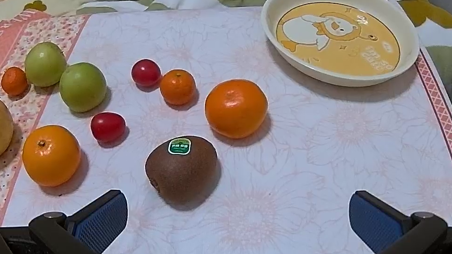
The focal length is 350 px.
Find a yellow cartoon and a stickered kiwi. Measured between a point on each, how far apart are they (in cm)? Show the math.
Yellow cartoon: at (340, 31), depth ~ 43.6 cm
Stickered kiwi: at (181, 172), depth ~ 27.6 cm
Offset across the image ~ 23.7 cm
Depth offset = 43.6 - 27.6 = 16.0 cm
Distance = sqrt(offset across the image**2 + depth offset**2) = sqrt(23.7**2 + 16.0**2) = 28.6 cm
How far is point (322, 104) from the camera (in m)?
0.364
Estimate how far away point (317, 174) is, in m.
0.311
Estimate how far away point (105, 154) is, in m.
0.328
